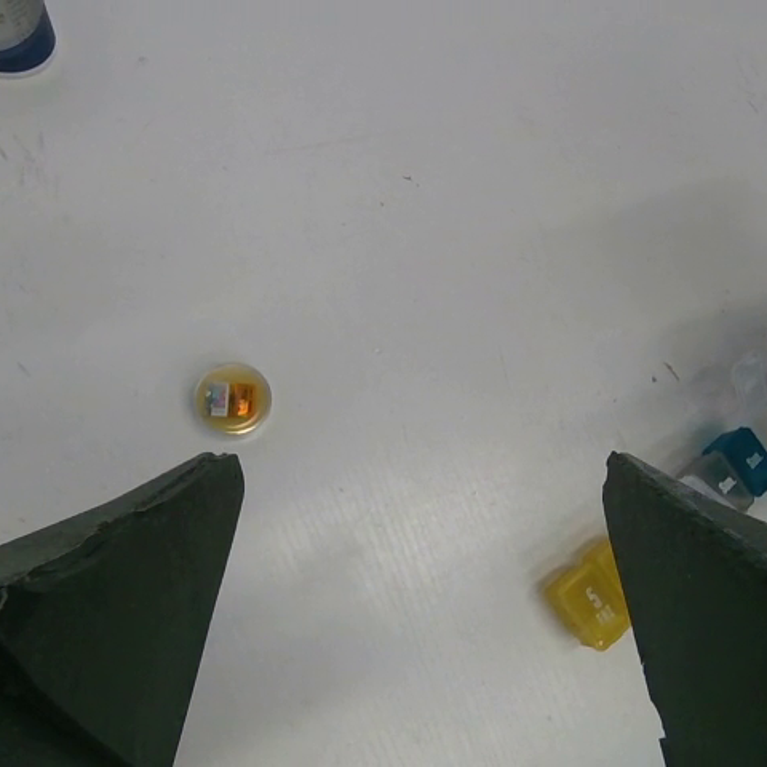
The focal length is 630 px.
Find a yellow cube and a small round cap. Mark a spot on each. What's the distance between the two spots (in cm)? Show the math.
Yellow cube: at (592, 593), depth: about 33.6 cm
Small round cap: at (232, 400), depth: about 32.3 cm
Difference across the image: about 21.6 cm
Depth difference = 33.6 - 32.3 = 1.3 cm
Distance = sqrt(difference across the image^2 + depth difference^2) = sqrt(21.6^2 + 1.3^2) = 21.6 cm
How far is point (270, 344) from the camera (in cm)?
35.0
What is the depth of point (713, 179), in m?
0.478
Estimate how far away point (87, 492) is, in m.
0.305
